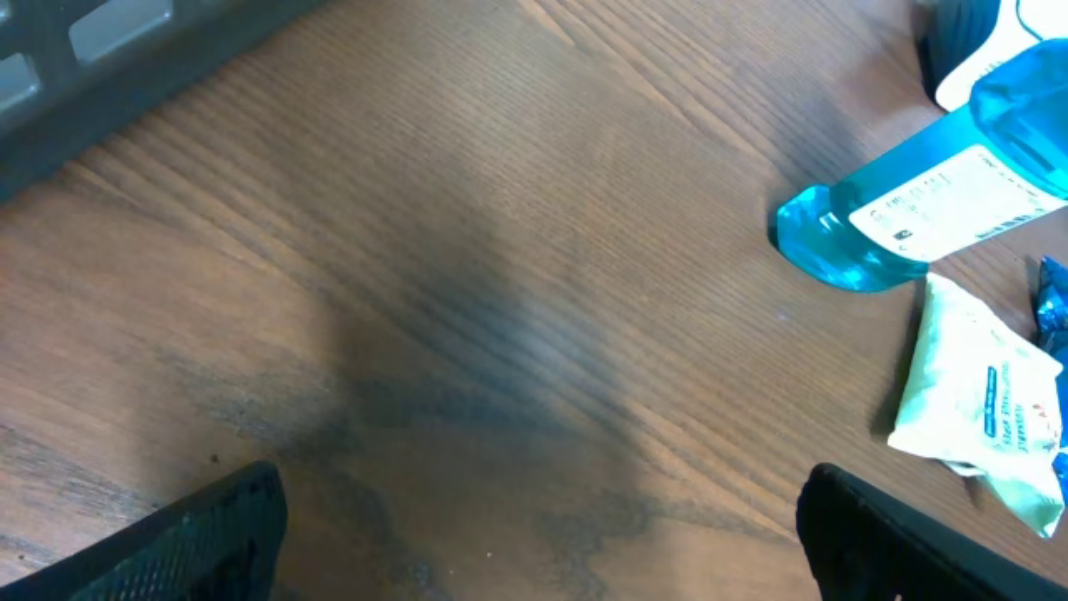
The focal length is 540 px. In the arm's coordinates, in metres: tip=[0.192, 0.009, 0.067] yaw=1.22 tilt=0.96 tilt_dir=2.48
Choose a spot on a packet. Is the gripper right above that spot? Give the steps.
Packet: at (980, 409)
Going straight down, the gripper lands at: (428, 516)
Gap right in the image ≈ 0.244 m
Gap up in the image ≈ 0.051 m
Image right, in the arm's axes = (cos(yaw), sin(yaw)) = (cos(1.22), sin(1.22)) = (0.344, 0.939)
Image up, in the arm's axes = (-sin(yaw), cos(yaw)) = (-0.939, 0.344)
Move = gap right * image right + gap up * image up = 0.244 * (0.344, 0.939) + 0.051 * (-0.939, 0.344) = (0.036, 0.247) m
Goal = tip + move = (0.192, 0.009) + (0.036, 0.247) = (0.228, 0.256) m
Length of the move = sqrt(0.036^2 + 0.247^2) = 0.250 m
Lined up (within 0.02 m)? 0.250 >= 0.02, so no
